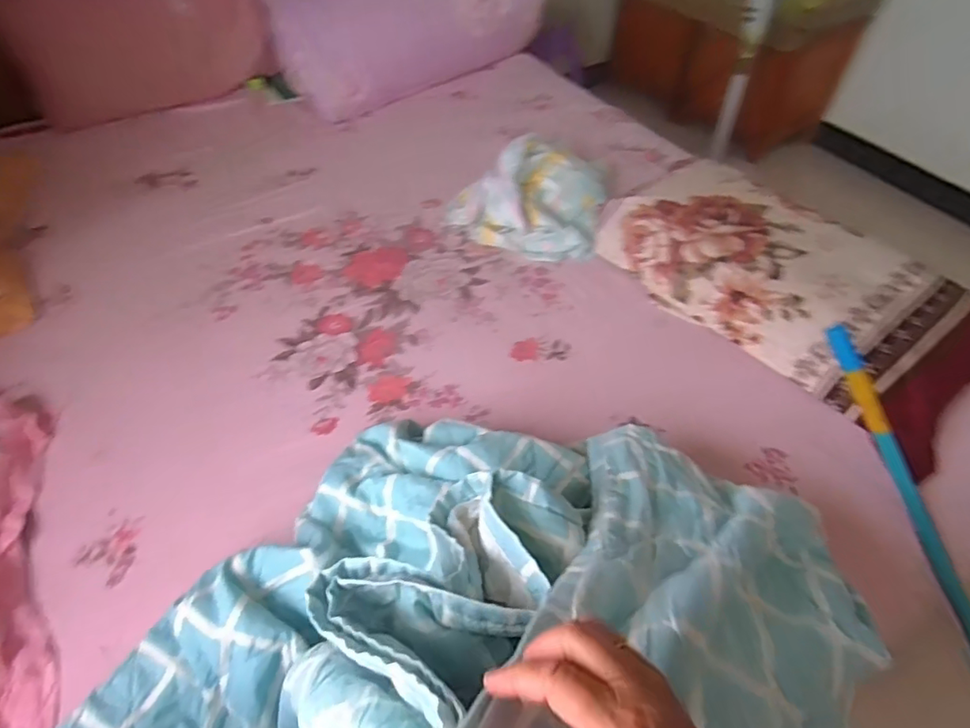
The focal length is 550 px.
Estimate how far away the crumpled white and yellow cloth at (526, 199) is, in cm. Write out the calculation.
Edge pixels: (463, 189), (593, 250)
Real size ≈ 29.5 cm
Size in pixels = √((593 − 463)² + (250 − 189)²) = 144 px
Distance from the camera = focal length × real size / size in pixels = 550 × 29.5 / 144 = 112.7 cm
